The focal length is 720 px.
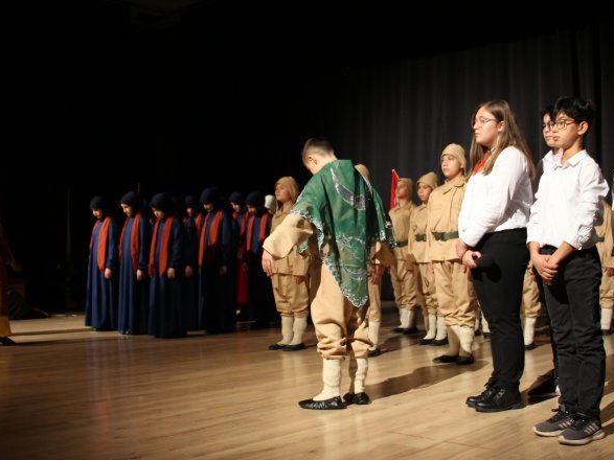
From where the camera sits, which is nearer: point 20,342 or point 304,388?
point 304,388

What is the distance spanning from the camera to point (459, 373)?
434 cm

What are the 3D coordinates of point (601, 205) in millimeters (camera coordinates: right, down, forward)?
(1174, -98, 2794)

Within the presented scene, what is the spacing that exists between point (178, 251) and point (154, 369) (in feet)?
7.37

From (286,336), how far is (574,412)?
3.33m

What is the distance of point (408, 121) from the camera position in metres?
10.4

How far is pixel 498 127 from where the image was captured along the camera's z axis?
10.7 ft

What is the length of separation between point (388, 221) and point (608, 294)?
3793 millimetres

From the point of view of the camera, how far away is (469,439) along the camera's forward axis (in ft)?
9.13

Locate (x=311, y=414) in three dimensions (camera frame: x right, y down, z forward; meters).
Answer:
(0.02, 0.86, 3.39)

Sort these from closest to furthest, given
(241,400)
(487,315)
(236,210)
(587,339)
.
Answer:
(587,339) → (487,315) → (241,400) → (236,210)

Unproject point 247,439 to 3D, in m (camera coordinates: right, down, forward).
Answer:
(-0.24, 0.85, 2.97)

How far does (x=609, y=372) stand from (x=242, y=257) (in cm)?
459

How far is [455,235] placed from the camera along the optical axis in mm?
4921

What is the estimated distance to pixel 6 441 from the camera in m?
3.09

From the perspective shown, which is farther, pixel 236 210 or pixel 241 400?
pixel 236 210

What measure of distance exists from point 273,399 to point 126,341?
3402 mm

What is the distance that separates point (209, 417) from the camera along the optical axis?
11.2ft

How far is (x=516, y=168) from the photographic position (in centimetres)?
313

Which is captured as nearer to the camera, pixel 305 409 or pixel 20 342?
pixel 305 409

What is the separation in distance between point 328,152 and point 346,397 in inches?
48.7

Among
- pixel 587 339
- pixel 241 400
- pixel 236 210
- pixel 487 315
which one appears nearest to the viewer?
pixel 587 339

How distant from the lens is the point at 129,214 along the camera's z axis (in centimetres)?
783
